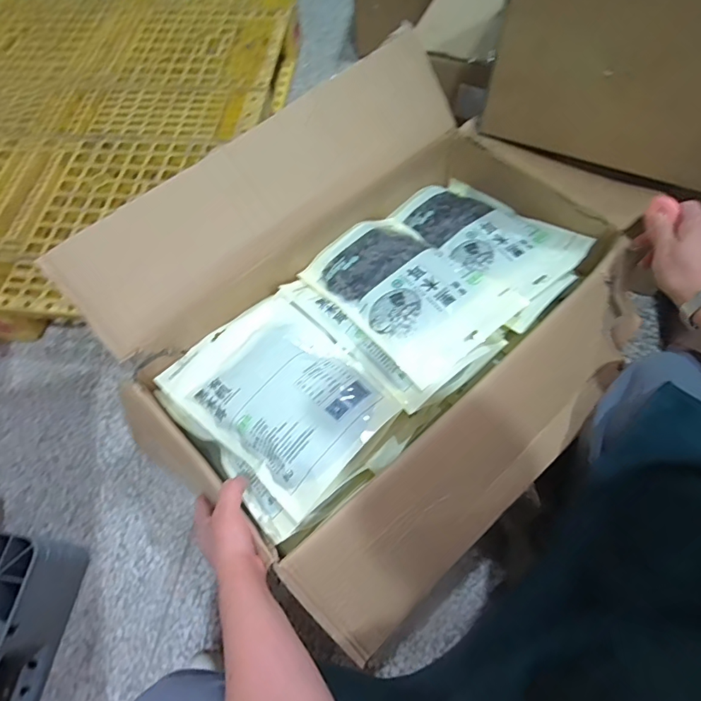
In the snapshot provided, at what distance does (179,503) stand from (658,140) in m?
0.99

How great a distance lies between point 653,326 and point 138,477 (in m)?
1.11

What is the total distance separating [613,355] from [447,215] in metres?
0.32

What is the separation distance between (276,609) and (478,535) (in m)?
0.24

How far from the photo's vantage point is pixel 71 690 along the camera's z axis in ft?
2.54

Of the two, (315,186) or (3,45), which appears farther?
(3,45)

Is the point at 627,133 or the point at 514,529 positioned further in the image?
the point at 514,529

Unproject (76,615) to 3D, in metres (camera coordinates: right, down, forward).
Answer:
(-0.477, 0.462, 0.822)

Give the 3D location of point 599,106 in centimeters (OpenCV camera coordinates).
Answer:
(34.8, -34.1, 66.0)

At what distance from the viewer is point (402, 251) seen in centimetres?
67.7

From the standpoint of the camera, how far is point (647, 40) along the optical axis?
56.4 cm

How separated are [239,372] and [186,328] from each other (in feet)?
0.33

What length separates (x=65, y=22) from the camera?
57.99 inches

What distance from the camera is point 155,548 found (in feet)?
2.85

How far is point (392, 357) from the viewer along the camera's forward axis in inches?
23.02

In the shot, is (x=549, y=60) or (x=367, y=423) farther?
(x=549, y=60)

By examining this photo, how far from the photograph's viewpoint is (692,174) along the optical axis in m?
0.66

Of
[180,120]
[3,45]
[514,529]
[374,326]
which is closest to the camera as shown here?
[374,326]

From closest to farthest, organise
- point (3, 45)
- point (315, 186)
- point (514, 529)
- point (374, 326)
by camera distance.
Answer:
point (374, 326) < point (315, 186) < point (514, 529) < point (3, 45)

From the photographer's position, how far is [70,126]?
1.22m

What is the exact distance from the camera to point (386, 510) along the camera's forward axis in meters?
0.51

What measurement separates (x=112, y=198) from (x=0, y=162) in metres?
0.34

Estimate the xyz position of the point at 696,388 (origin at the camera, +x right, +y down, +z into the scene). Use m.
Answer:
(0.337, 0.037, 0.459)
